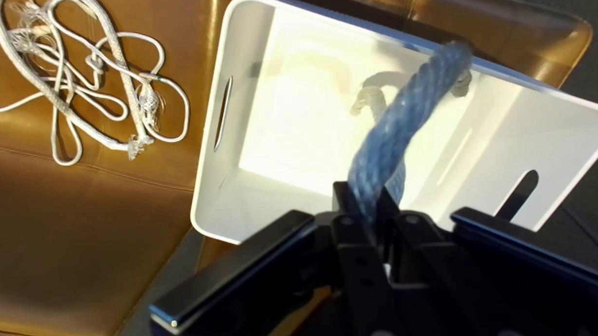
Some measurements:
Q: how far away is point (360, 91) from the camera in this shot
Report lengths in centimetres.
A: Approx. 49.4 centimetres.
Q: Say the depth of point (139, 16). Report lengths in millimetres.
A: Approx. 505 millimetres.
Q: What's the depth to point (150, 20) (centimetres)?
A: Approx. 50.5 centimetres.
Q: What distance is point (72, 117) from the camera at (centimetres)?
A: Approx. 58.0 centimetres.
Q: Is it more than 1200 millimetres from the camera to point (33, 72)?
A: No.
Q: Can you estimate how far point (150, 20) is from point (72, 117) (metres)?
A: Approx. 0.215 metres.
